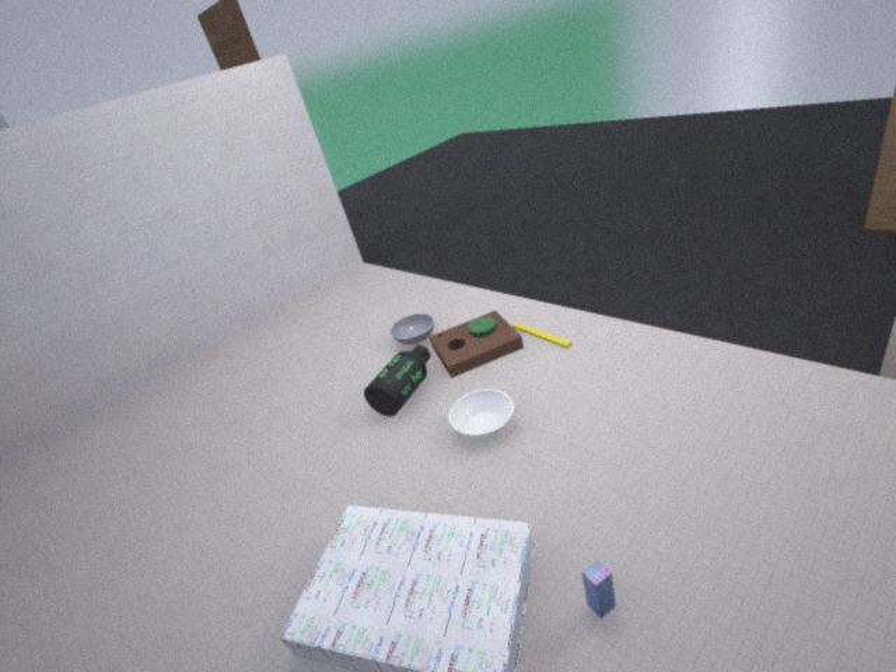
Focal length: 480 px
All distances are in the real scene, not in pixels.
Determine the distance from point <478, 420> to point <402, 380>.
0.125 m.

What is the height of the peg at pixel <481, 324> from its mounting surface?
0.011 m.

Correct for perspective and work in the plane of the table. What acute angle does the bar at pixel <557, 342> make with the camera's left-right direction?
51°.

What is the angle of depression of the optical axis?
31°.

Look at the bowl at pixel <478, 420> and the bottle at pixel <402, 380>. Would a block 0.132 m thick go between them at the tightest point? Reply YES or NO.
NO.

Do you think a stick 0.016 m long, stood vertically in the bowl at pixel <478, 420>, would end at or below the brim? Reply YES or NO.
YES.

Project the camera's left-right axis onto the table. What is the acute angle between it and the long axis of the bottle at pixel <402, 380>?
61°.

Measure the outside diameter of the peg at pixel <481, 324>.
0.046 m.

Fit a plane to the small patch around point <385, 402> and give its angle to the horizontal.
89°.

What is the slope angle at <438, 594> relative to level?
0°.

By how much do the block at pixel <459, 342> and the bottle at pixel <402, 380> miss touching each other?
0.015 m.

